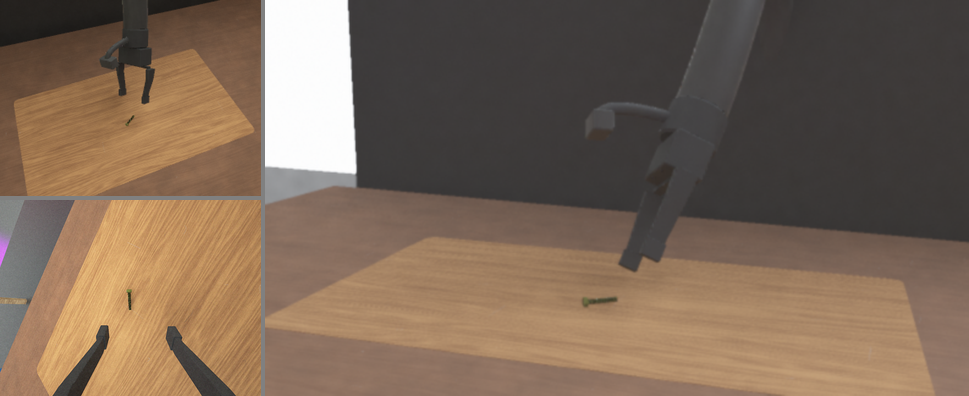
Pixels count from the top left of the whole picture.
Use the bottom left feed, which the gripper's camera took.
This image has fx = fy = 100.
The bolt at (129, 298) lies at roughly 17.6 cm from the camera.
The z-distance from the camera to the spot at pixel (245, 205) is 12.9 cm.
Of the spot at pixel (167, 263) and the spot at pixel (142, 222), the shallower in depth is the spot at pixel (167, 263).
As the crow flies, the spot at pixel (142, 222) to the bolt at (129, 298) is 14.7 cm.
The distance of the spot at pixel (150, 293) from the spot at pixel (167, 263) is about 5.6 cm.
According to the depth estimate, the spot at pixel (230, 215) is 13.4 cm from the camera.
